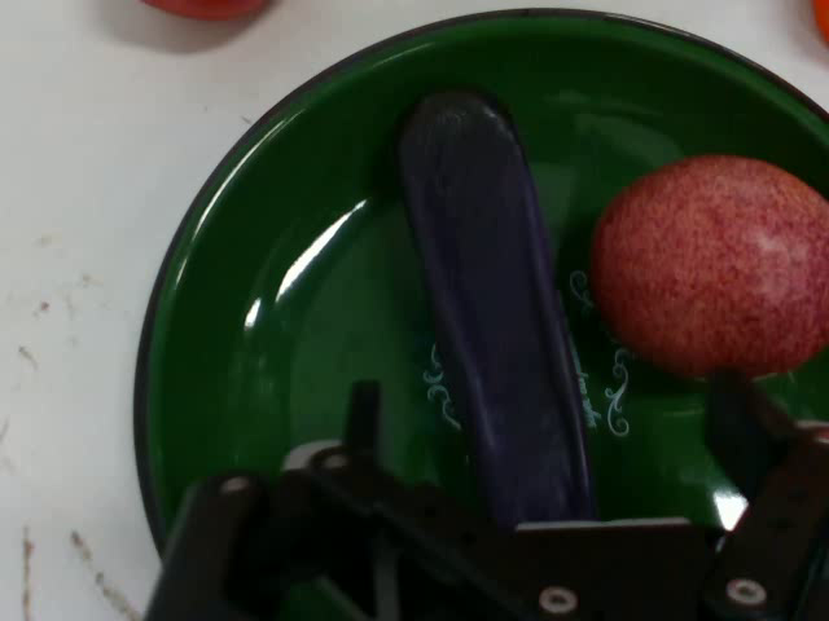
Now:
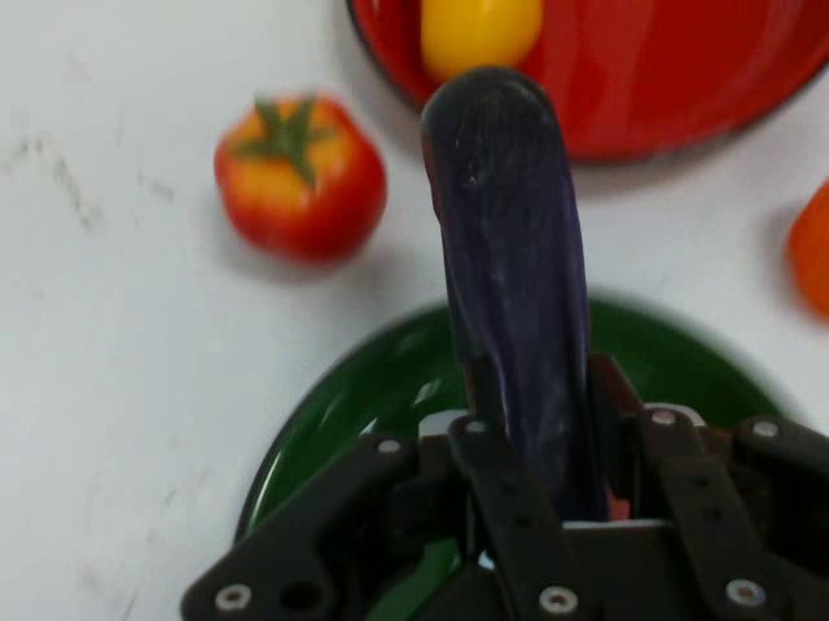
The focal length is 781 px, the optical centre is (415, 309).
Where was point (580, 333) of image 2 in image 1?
moved
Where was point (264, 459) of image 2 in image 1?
[158, 261]
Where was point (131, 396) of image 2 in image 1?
out of view
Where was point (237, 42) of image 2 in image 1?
out of view
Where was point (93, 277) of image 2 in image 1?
out of view
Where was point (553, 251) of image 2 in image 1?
moved
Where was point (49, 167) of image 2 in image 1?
out of view
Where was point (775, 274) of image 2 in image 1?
[788, 19]
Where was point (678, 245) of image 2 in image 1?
out of view
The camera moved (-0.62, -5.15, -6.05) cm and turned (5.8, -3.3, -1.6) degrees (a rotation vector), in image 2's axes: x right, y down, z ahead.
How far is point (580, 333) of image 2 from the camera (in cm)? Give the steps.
Match in image 1: it moved, so can't triangulate
Estimated depth ≈ 18.5 cm
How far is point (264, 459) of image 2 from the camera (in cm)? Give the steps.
Match in image 1: (158, 261)
Lens distortion: small
With the camera's turn undone = (158, 261) rotated by (-5.8, 3.3, 1.6) degrees = (208, 334)
Shift in y = 334 - 459 = -125 px
Pixels from centre = 334 - 309 = 25 px
Depth = (focal length * move down - pixels from centre * move ahead) / shift = (781 * (-5.15) - 25 * (-6.05)) / (-125) = (-4022.15 - (-151.25)) / (-125) = -3870.9 / (-125) = 31.0 cm
